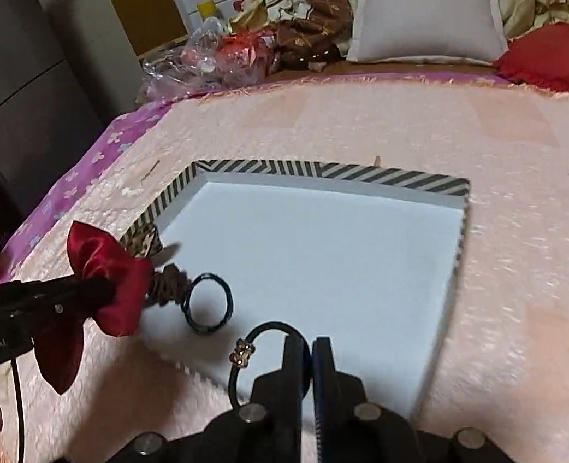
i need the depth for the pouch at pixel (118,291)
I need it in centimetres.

Roughly 17.1 centimetres

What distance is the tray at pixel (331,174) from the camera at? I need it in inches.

Roughly 12.9 inches

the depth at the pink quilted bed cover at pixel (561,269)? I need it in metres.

Roughly 0.200 metres

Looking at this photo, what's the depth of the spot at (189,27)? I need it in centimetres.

Roughly 112.8 centimetres

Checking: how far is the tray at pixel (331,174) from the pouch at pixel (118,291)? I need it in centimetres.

Roughly 22.8 centimetres

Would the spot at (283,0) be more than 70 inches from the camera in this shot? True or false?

False

